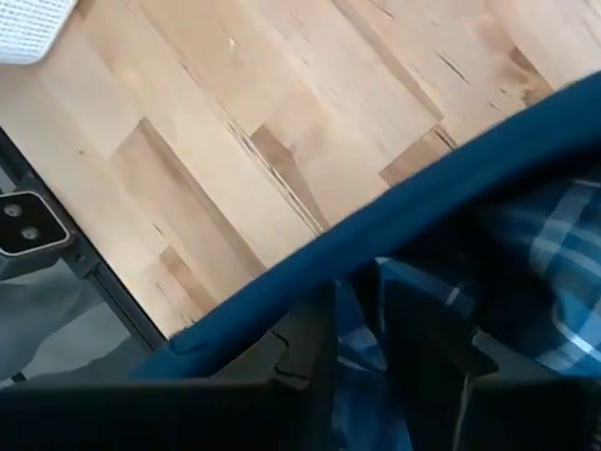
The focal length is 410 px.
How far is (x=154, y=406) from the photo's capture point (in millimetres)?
34

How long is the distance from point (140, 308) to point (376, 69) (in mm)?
212

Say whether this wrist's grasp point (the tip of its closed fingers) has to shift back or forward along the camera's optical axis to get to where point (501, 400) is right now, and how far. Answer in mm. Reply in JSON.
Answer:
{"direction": "back", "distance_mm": 59}

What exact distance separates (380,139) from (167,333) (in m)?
0.185

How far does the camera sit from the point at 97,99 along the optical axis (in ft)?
0.843

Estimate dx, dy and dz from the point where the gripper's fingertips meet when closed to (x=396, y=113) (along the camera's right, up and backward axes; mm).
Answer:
(31, 75, -92)

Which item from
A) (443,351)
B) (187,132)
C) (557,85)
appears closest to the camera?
(443,351)

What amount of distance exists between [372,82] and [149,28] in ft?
0.439

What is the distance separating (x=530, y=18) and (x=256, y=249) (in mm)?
180

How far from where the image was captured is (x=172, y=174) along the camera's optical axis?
249 millimetres

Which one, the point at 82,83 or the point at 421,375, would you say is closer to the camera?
the point at 421,375

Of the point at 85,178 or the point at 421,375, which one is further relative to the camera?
the point at 85,178

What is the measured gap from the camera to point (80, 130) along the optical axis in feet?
0.870

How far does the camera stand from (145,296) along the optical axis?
273 mm

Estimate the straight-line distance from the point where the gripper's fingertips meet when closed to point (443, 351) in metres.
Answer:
0.043

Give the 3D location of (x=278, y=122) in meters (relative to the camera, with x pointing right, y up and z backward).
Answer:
(-0.012, 0.056, -0.221)

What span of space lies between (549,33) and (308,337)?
0.183 meters

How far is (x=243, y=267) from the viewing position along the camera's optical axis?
24.5cm

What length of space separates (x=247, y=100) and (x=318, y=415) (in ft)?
0.629

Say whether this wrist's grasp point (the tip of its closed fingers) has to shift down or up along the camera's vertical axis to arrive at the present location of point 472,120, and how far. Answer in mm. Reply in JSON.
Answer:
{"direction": "up", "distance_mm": 69}

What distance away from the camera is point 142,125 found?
0.250 metres

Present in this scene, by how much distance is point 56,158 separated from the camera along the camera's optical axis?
0.904 ft

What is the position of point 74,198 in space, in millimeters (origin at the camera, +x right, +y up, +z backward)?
(-150, 18, -277)

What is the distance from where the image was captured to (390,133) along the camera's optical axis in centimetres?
20.3

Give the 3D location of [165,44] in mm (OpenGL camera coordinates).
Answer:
(-76, 103, -235)

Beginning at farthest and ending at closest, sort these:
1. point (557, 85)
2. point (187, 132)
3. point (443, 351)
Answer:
point (187, 132)
point (557, 85)
point (443, 351)
